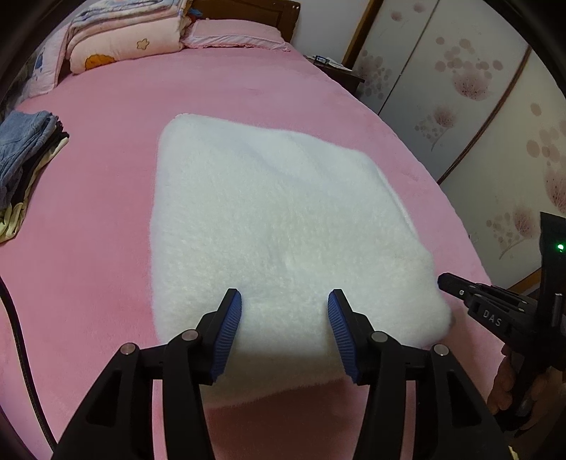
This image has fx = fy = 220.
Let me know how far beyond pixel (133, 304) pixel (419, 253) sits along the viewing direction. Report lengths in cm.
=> It's 2.4cm farther away.
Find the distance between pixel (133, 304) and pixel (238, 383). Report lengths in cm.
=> The distance is about 12.9cm.
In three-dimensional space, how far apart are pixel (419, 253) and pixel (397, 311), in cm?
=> That's roughly 7.0cm.
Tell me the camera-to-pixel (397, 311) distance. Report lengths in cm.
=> About 14.8cm.
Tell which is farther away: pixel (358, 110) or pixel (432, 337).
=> Looks like pixel (358, 110).
